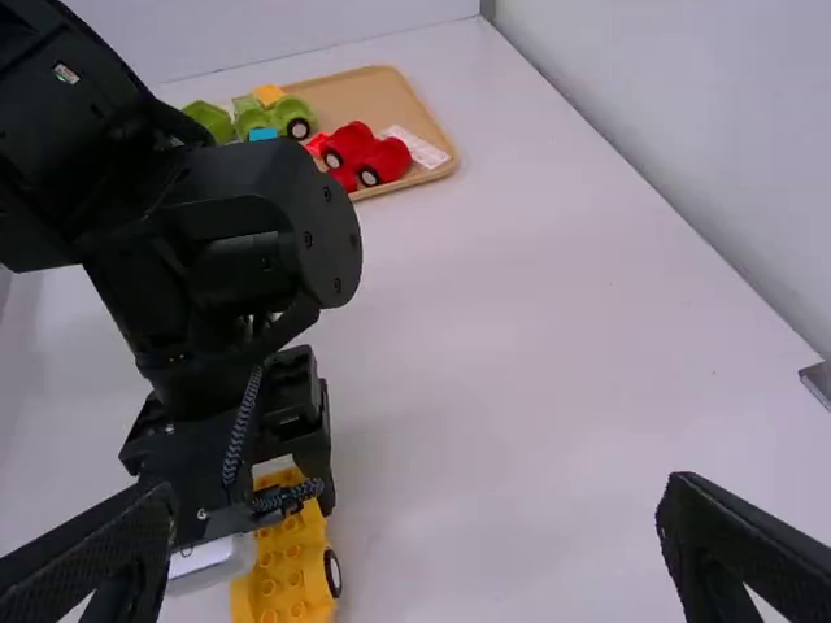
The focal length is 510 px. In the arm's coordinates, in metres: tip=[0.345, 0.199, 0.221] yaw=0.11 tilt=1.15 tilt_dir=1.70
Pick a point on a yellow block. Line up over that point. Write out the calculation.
Yellow block: at (287, 587)
Going straight down, the gripper lands: below the image
Error right in the image ≈ -0.089 m
Error up in the image ≈ 0.033 m
Image right, in the arm's axes = (cos(yaw), sin(yaw)) = (cos(0.11), sin(0.11)) = (0.994, 0.110)
Image up, in the arm's axes = (-sin(yaw), cos(yaw)) = (-0.110, 0.994)
Move = error right · image right + error up · image up = -0.089 · (0.994, 0.110) + 0.033 · (-0.110, 0.994) = (-0.092, 0.023) m
Goal = tip + move = (0.345, 0.199) + (-0.092, 0.023) = (0.253, 0.222) m
Length of the move = √((-0.092)² + 0.023²) = 0.095 m
Lined up before the move (within 0.02 m)? 0.095 ≥ 0.02, so no
